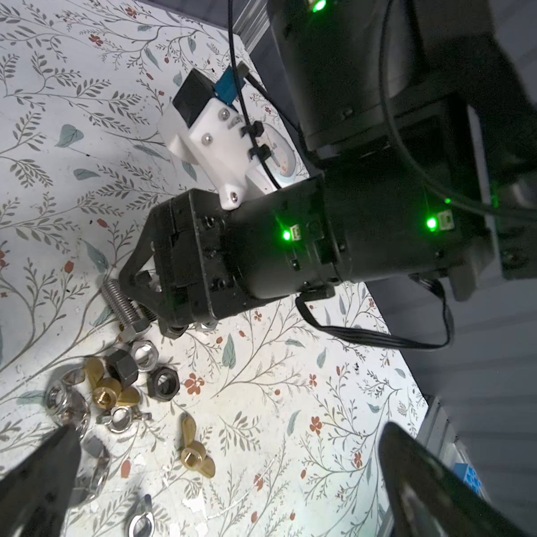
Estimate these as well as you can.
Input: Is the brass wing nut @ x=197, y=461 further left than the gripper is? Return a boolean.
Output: true
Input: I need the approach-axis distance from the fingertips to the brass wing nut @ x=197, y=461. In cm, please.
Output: 9.3 cm
